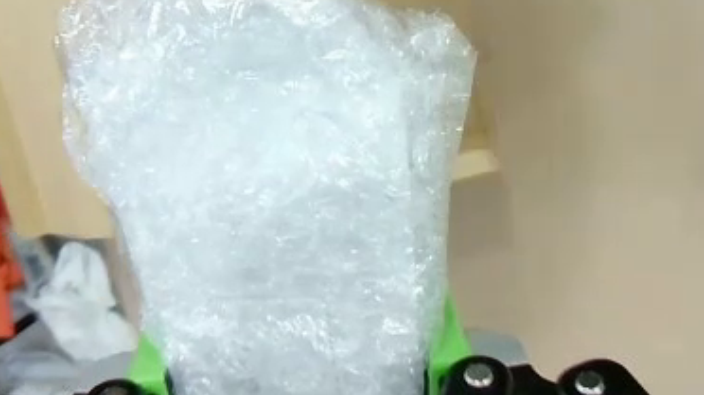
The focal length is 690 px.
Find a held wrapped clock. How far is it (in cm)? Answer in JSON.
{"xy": [269, 229], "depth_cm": 10.7}
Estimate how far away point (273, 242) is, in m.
0.108
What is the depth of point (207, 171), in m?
0.105
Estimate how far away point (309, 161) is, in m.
0.104
